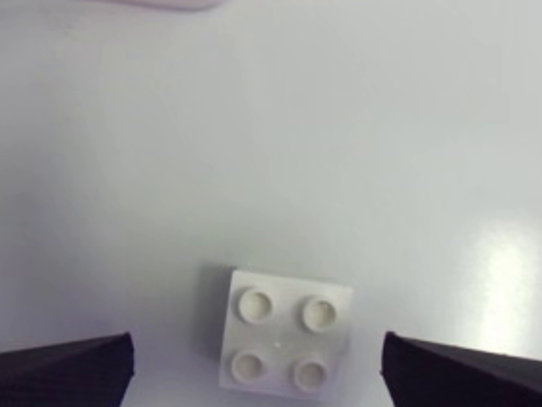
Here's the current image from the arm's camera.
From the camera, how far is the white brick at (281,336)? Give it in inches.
4.3 in

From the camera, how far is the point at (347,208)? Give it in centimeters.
13.1 cm

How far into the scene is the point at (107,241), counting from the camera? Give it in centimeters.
13.2 cm

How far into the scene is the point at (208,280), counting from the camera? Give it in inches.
5.1 in

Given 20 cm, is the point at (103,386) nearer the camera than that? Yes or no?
yes

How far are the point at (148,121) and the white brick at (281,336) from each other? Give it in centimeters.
7.8 cm

